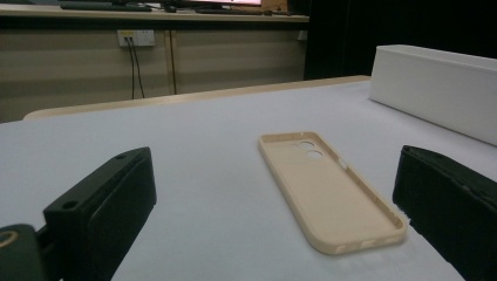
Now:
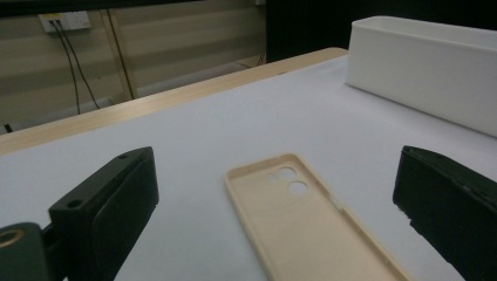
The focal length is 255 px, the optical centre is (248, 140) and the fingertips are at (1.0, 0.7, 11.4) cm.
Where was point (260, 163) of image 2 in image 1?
[287, 135]
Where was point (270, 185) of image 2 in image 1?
[292, 150]
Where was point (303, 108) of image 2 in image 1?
[327, 109]
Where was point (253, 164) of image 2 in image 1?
[281, 134]
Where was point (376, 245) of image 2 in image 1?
[370, 189]
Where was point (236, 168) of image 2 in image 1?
[268, 134]
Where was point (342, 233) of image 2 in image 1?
[345, 182]
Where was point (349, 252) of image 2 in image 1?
[348, 193]
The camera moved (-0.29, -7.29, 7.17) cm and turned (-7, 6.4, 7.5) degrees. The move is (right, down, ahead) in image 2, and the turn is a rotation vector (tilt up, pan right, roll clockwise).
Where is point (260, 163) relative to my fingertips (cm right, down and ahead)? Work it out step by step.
Match in image 1: (287, 135)
Lens distortion: small
Without the rotation = (287, 135) rotated by (7, -6.4, -7.5) degrees = (256, 101)
Parallax in y = 101 − 163 = -62 px
Pixels from centre = 101 − 140 = -39 px
Depth = (focal length × move down − pixels from centre × move ahead) ÷ parallax = (255 × (-7.29) − (-39) × 7.17) ÷ (-62) = (-1858.95 − (-279.63)) ÷ (-62) = -1579.32 ÷ (-62) = 25.5 cm
Right of the camera = (x − centre x) × depth ÷ focal length = (260 − 248) × 25.5 ÷ 255 = 1.2 cm
Down from the camera = (y − centre y) × depth ÷ focal length = (163 − 140) × 25.5 ÷ 255 = 2.3 cm
From the fingertips = (right, down, depth) − fingertips = (1.2, 2.3, 25.5) − (1.0, 0.7, 11.4) = (0.2, 1.6, 14.1) cm
Would the fingertips close on that exact spot? no
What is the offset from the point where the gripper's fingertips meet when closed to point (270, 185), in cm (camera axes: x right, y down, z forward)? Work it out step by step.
Match in image 1: (292, 150)
Lens distortion: small
Without the rotation = (292, 150) rotated by (7, -6.4, -7.5) degrees = (262, 115)
Parallax in y = 115 − 185 = -70 px
Pixels from centre = 115 − 140 = -25 px
Depth = (focal length × move down − pixels from centre × move ahead) ÷ parallax = (255 × (-7.29) − (-25) × 7.17) ÷ (-70) = (-1858.95 − (-179.25)) ÷ (-70) = -1679.7 ÷ (-70) = 24.0 cm
Right of the camera = (x − centre x) × depth ÷ focal length = (270 − 248) × 24.0 ÷ 255 = 2.1 cm
Down from the camera = (y − centre y) × depth ÷ focal length = (185 − 140) × 24.0 ÷ 255 = 4.2 cm
From the fingertips = (right, down, depth) − fingertips = (2.1, 4.2, 24.0) − (1.0, 0.7, 11.4) = (1.1, 3.5, 12.6) cm
Would the fingertips close on that exact spot? no
